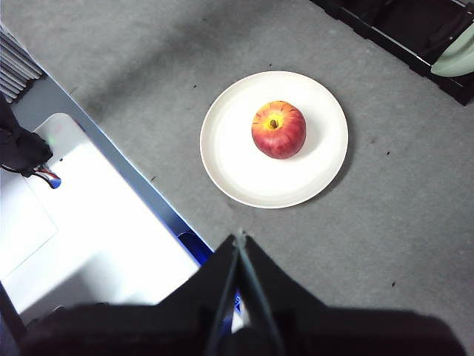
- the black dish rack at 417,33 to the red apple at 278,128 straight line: 25.7 centimetres.
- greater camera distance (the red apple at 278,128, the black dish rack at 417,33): The black dish rack.
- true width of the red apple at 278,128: 6.7 centimetres.
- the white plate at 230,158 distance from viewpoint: 47.1 centimetres.
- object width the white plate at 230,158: 20.1 centimetres.
